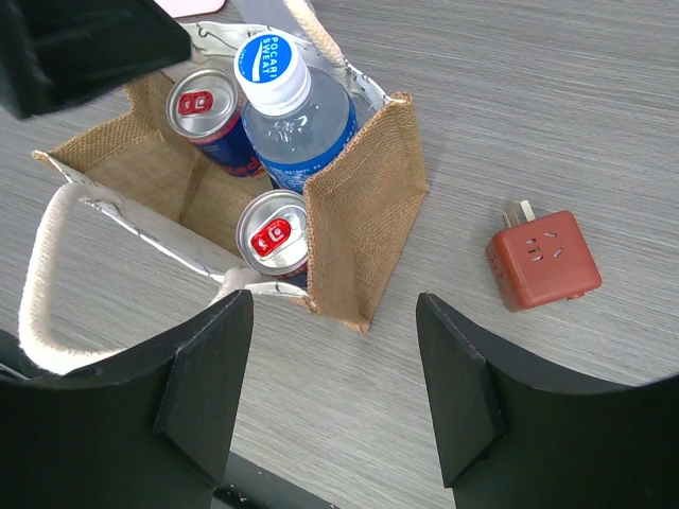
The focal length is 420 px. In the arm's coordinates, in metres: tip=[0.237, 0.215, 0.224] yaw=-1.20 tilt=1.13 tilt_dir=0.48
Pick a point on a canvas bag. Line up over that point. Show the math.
Canvas bag: at (142, 175)
Spot straight below the gripper: (394, 333)
Offset right in the image ≈ -0.176 m
Offset up in the image ≈ 0.113 m
Image right, in the arm's axes = (cos(yaw), sin(yaw)) = (cos(-1.20), sin(-1.20)) = (0.362, -0.932)
Image up, in the arm's axes = (-sin(yaw), cos(yaw)) = (0.932, 0.362)
Move = offset right * image right + offset up * image up = -0.176 * (0.362, -0.932) + 0.113 * (0.932, 0.362) = (0.042, 0.205) m
Goal = tip + move = (0.237, 0.215) + (0.042, 0.205) = (0.279, 0.420) m
Distance to move = sqrt(0.042^2 + 0.205^2) = 0.209 m
Lined up before moving (within 0.02 m)? 0.209 >= 0.02, so no
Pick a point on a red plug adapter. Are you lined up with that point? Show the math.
Red plug adapter: at (541, 260)
Spot straight below the gripper: (394, 333)
Offset right in the image ≈ 0.106 m
Offset up in the image ≈ 0.044 m
Image right, in the arm's axes = (cos(yaw), sin(yaw)) = (cos(-1.20), sin(-1.20)) = (0.362, -0.932)
Image up, in the arm's axes = (-sin(yaw), cos(yaw)) = (0.932, 0.362)
Move = offset right * image right + offset up * image up = 0.106 * (0.362, -0.932) + 0.044 * (0.932, 0.362) = (0.079, -0.083) m
Goal = tip + move = (0.237, 0.215) + (0.079, -0.083) = (0.316, 0.132) m
Distance to move = sqrt(0.079^2 + (-0.083)^2) = 0.115 m
Lined up (within 0.02 m)? 0.115 >= 0.02, so no
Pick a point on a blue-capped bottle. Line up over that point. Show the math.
Blue-capped bottle: at (298, 111)
Spot straight below the gripper: (394, 333)
Offset right in the image ≈ -0.023 m
Offset up in the image ≈ 0.093 m
Image right, in the arm's axes = (cos(yaw), sin(yaw)) = (cos(-1.20), sin(-1.20)) = (0.362, -0.932)
Image up, in the arm's axes = (-sin(yaw), cos(yaw)) = (0.932, 0.362)
Move = offset right * image right + offset up * image up = -0.023 * (0.362, -0.932) + 0.093 * (0.932, 0.362) = (0.078, 0.055) m
Goal = tip + move = (0.237, 0.215) + (0.078, 0.055) = (0.315, 0.270) m
Distance to move = sqrt(0.078^2 + 0.055^2) = 0.095 m
Lined up before moving (within 0.02 m)? 0.095 >= 0.02, so no
